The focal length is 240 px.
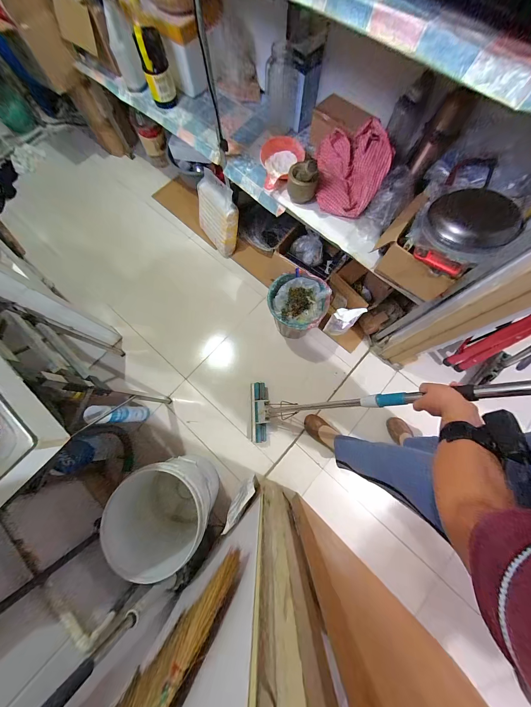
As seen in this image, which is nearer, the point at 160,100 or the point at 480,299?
the point at 480,299

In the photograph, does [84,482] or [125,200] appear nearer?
[84,482]

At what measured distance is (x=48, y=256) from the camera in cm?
134.9

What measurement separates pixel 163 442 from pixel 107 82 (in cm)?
170.5

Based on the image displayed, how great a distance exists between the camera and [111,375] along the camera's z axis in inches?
47.29

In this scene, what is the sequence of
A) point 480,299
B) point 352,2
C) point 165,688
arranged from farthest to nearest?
point 480,299, point 352,2, point 165,688

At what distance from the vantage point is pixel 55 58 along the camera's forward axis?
1.092 meters

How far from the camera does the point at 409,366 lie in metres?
1.233

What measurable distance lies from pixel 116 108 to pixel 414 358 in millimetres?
1997

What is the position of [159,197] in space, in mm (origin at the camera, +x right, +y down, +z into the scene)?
(-659, -973, 1469)

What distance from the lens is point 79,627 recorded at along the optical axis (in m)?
0.565

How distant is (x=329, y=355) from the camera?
1.212 metres

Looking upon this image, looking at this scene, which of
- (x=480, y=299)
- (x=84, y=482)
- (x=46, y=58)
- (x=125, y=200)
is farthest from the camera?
(x=125, y=200)

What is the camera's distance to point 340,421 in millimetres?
1103

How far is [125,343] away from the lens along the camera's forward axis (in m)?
1.215

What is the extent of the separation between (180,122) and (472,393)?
1504 millimetres

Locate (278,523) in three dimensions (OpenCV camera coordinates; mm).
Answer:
(36, 485, 671)

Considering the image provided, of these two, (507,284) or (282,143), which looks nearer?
(507,284)

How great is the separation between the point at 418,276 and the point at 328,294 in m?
0.350

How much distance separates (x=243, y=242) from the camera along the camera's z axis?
134.2 cm

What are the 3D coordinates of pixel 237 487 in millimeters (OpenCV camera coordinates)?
(-121, 590, 1033)

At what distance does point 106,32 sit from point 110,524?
190.1 centimetres

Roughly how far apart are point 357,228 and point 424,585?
1.361 meters
